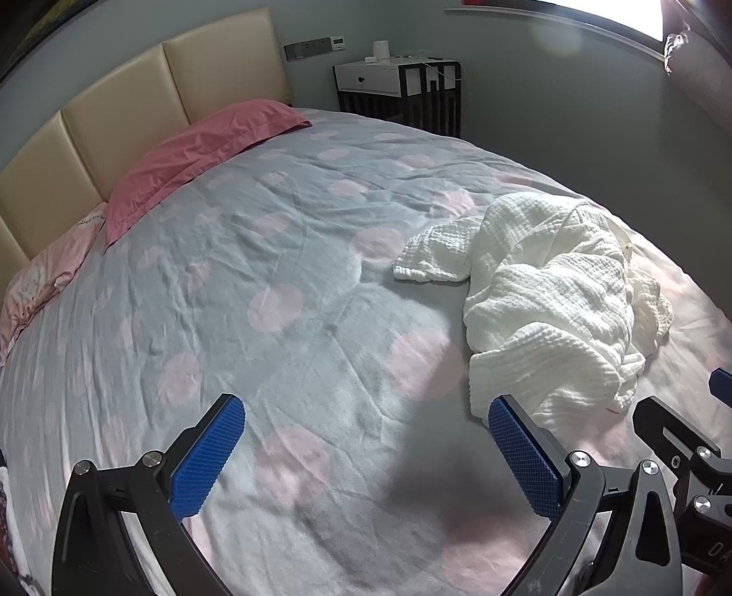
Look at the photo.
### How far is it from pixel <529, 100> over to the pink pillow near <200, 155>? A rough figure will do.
51 in.

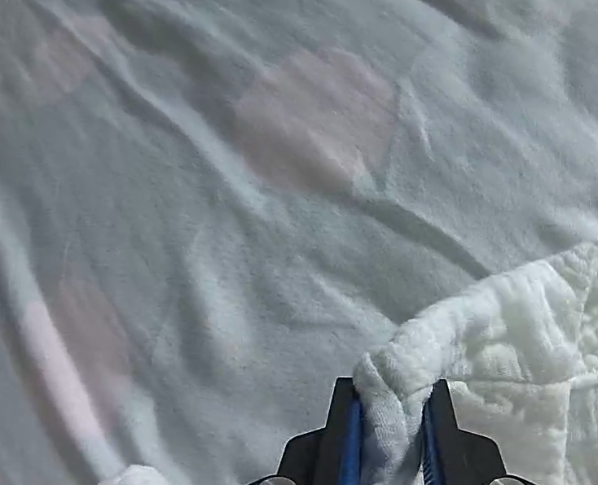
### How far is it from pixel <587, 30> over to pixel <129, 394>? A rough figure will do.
10 in.

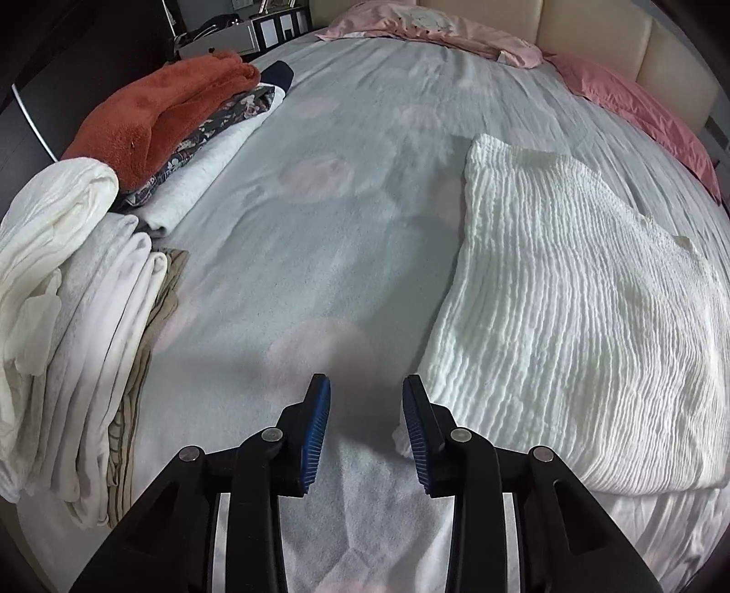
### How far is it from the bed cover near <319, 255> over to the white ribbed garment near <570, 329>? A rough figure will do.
7 in.

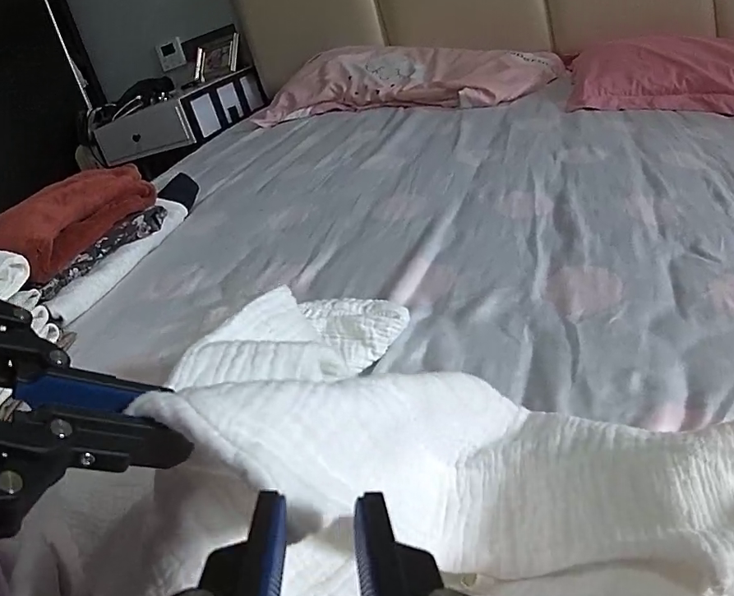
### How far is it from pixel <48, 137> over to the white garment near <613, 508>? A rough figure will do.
84 in.

